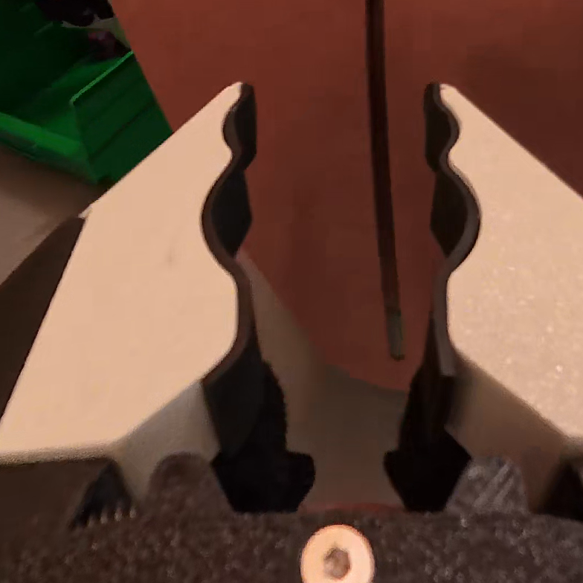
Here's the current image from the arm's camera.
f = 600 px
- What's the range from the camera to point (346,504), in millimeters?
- 342 millimeters.
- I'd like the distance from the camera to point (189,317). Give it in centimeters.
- 8.1 centimeters.
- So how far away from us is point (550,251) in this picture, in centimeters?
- 8.4 centimeters.
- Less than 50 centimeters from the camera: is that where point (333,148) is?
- Yes.
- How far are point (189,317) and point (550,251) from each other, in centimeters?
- 5.1 centimeters.
